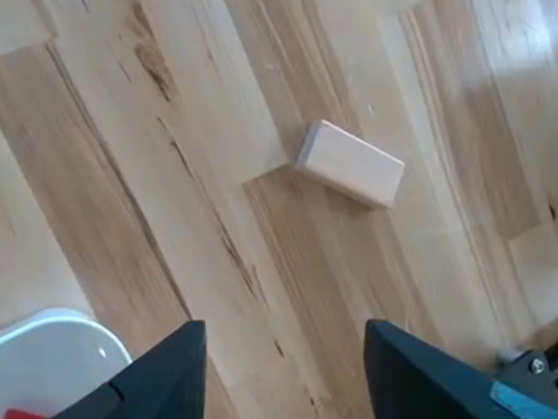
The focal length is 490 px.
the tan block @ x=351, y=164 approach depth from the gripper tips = 18.5 centimetres
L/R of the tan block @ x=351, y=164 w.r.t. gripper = right
